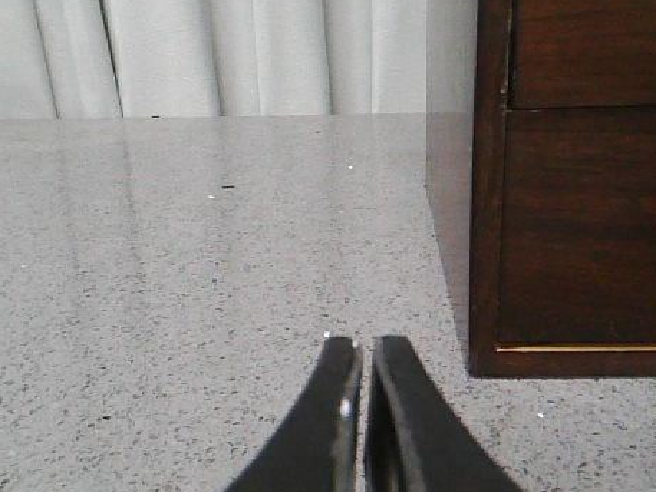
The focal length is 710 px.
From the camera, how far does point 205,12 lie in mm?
772

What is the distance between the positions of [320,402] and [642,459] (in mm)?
212

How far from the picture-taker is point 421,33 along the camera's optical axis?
2.472ft

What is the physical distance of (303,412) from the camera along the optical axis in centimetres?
8.9

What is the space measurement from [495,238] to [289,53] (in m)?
0.55

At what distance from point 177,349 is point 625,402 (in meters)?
0.20

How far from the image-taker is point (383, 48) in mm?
768

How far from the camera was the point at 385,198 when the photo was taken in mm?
531

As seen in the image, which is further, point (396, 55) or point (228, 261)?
point (396, 55)

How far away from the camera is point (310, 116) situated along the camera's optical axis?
0.79m

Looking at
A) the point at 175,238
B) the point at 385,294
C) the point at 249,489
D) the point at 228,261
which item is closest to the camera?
the point at 249,489

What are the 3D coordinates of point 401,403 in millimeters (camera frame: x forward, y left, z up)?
(91, -9, -20)

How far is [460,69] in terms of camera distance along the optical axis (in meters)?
0.30

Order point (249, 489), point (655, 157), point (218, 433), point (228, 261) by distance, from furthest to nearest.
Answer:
point (228, 261), point (218, 433), point (655, 157), point (249, 489)

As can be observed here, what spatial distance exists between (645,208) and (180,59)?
2.040 feet

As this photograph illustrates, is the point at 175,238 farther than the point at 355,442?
Yes

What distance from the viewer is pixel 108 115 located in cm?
82.4

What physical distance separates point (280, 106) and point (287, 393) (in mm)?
537

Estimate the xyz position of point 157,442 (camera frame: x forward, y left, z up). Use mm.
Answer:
(289, 66, -76)

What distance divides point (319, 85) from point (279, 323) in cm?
47.9

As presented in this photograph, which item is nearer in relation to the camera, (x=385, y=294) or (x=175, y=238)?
(x=385, y=294)

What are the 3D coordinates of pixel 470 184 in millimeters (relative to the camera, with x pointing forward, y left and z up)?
(277, -56, 24)

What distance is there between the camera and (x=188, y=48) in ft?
2.56
